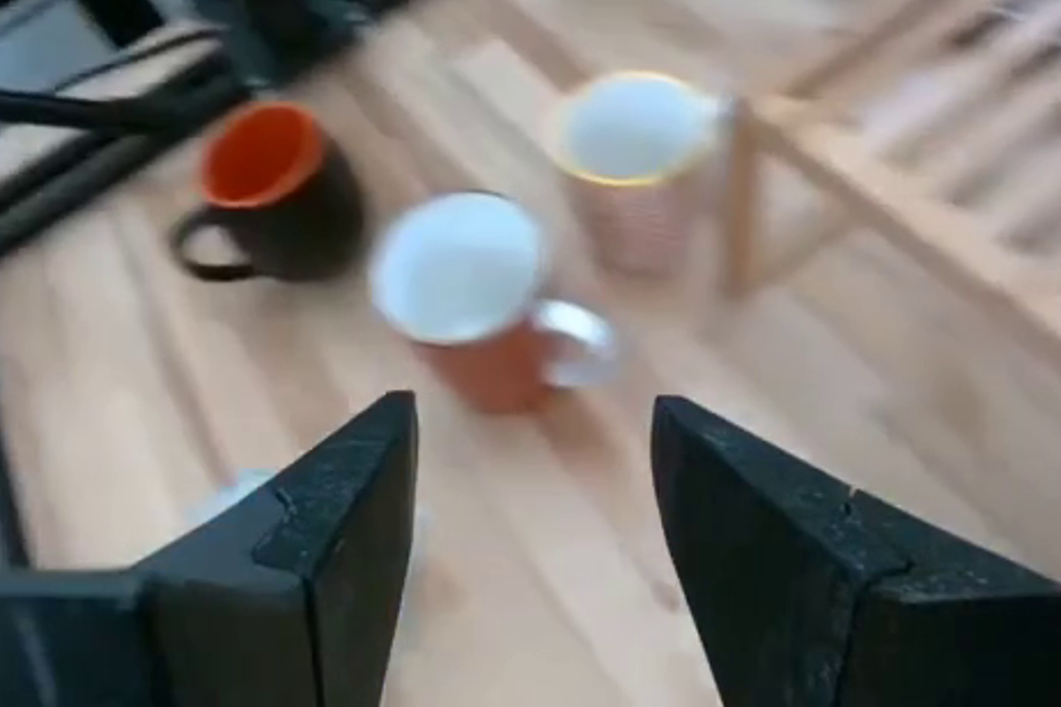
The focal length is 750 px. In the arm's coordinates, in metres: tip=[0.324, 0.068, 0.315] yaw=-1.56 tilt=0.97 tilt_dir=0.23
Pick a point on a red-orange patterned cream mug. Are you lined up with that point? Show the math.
Red-orange patterned cream mug: at (634, 134)
Going straight down, the gripper lands at: (689, 676)
Gap right in the picture ≈ 0.017 m, ignoring height (the point only appears left of the landing spot because of the viewpoint)
Gap up in the picture ≈ 0.274 m
Picture right, in the arm's axes = (cos(yaw), sin(yaw)) = (cos(-1.56), sin(-1.56)) = (0.011, -1.000)
Picture up, in the arm's axes = (-sin(yaw), cos(yaw)) = (1.000, 0.011)
Move = gap right × picture right + gap up × picture up = 0.017 × (0.011, -1.000) + 0.274 × (1.000, 0.011) = (0.274, -0.014) m
New position = tip + move = (0.324, 0.068) + (0.274, -0.014) = (0.598, 0.054) m
Distance to move = √(0.274² + (-0.014)²) = 0.274 m
Lined up (within 0.02 m)? 0.274 ≥ 0.02, so no
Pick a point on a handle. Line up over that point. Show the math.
Handle: at (563, 317)
Going straight down, the gripper lands at: (689, 676)
Gap right in the picture ≈ -0.032 m
Gap up in the picture ≈ 0.152 m
Picture right, in the arm's axes = (cos(yaw), sin(yaw)) = (cos(-1.56), sin(-1.56)) = (0.011, -1.000)
Picture up, in the arm's axes = (-sin(yaw), cos(yaw)) = (1.000, 0.011)
Move = gap right × picture right + gap up × picture up = -0.032 × (0.011, -1.000) + 0.152 × (1.000, 0.011) = (0.152, 0.034) m
New position = tip + move = (0.324, 0.068) + (0.152, 0.034) = (0.476, 0.102) m
Distance to move = √(0.152² + 0.034²) = 0.156 m
Already lined up (within 0.02 m)? 0.156 ≥ 0.02, so no
